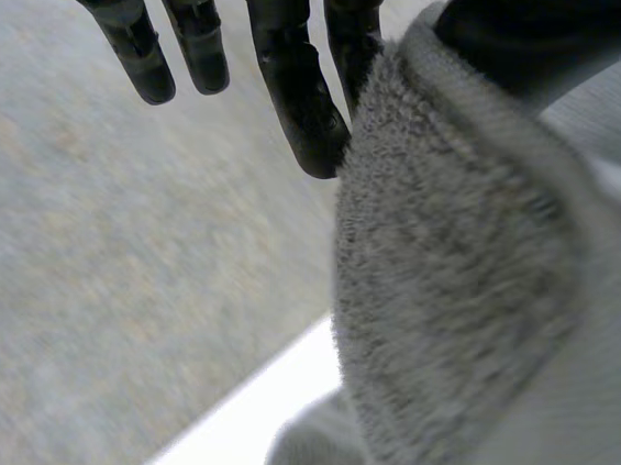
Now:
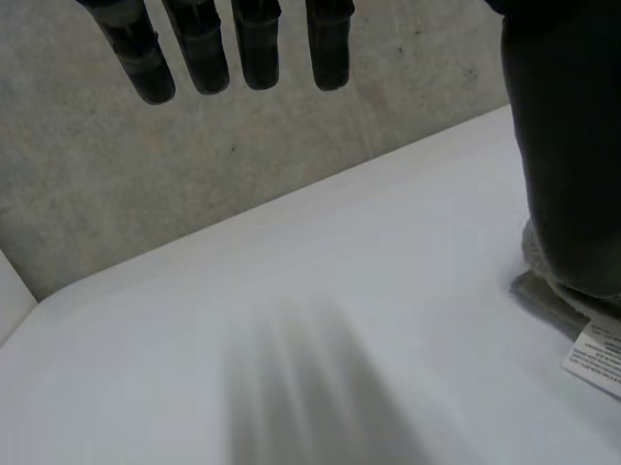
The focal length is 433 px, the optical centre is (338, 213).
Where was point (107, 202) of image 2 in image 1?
[91, 417]
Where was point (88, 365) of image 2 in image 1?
out of view
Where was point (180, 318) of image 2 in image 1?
out of view
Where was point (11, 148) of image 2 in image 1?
out of view
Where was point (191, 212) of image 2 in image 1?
[193, 397]
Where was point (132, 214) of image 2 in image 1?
[124, 422]
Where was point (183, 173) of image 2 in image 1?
[175, 354]
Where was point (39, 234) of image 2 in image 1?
out of view
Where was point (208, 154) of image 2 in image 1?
[200, 325]
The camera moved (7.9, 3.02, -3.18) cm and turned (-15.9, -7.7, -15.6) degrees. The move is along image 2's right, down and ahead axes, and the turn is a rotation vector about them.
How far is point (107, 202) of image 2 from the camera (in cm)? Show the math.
In image 1: (91, 417)
Lens distortion: small
Corrected for the turn = (91, 417) rotated by (15.9, 7.7, 15.6) degrees = (151, 222)
Disparity in x = 151 − 107 = 44 px
Pixels from centre = 151 − 338 = -187 px
Depth = (focal length × move right − pixels from centre × move ahead) / disparity = (433 × 7.9 − (-187) × (-3.18)) / 44 = (3420.7 − 594.66) / 44 = 2826.04 / 44 = 64.2 cm
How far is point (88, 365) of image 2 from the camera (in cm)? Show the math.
In image 1: out of view, so can't triangulate
Depth by eye ≈ 42.9 cm
